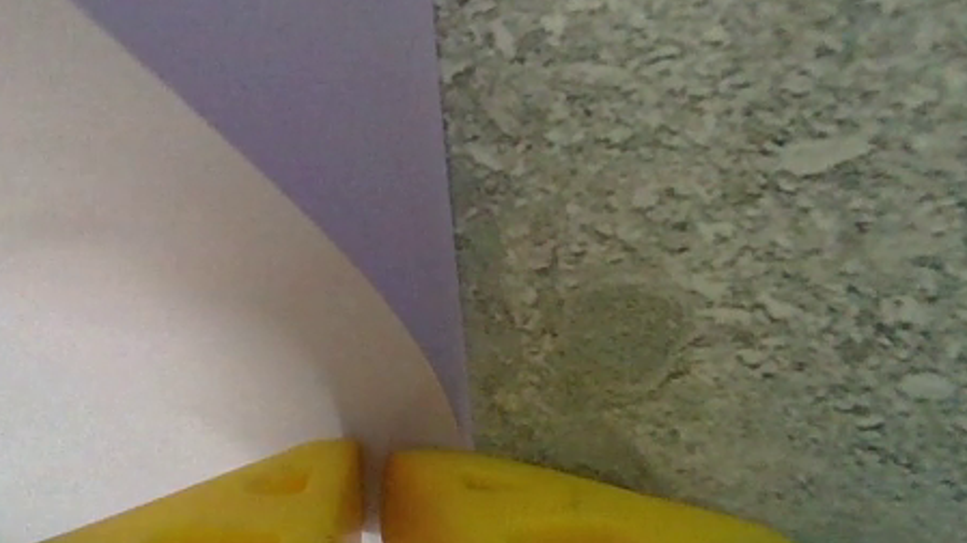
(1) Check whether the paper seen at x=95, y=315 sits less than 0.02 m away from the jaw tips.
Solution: no
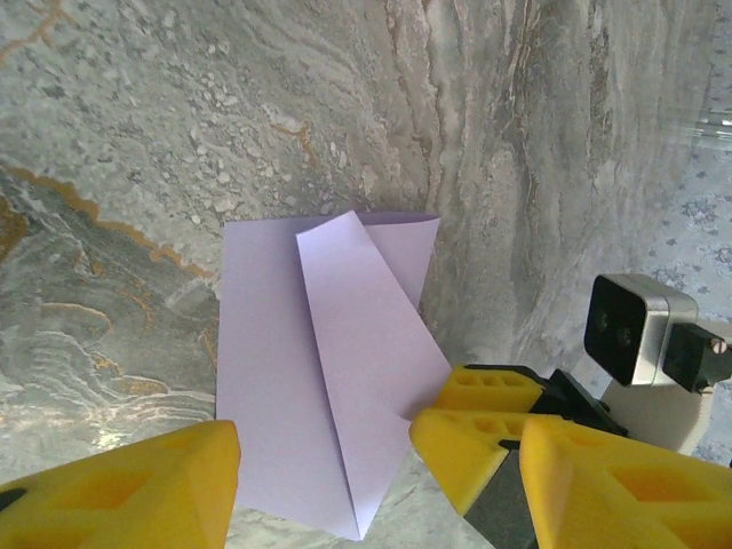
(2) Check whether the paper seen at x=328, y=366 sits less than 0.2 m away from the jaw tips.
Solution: yes
